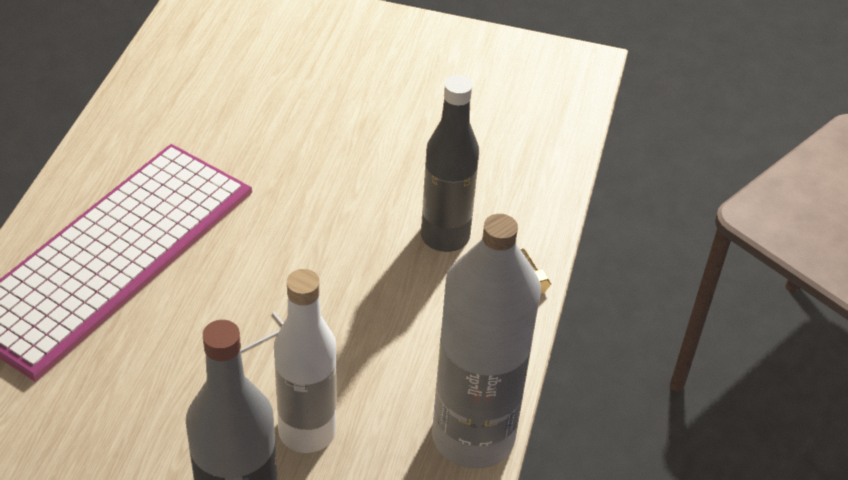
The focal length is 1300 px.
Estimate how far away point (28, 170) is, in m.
2.81
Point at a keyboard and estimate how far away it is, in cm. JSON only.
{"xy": [109, 256], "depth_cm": 148.1}
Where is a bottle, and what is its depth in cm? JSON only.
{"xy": [451, 172], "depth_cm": 144.1}
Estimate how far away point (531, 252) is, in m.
1.54
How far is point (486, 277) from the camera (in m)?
1.15
